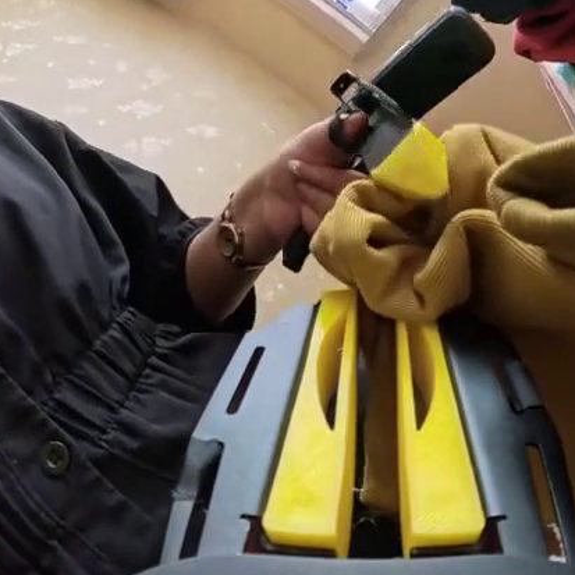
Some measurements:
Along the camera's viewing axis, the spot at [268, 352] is 9.6 cm out.
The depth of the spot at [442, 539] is 5.2 cm.
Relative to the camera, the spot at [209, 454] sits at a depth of 7.4 cm.
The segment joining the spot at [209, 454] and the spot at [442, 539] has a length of 4.7 cm.
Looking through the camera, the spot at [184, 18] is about 144.0 cm away.
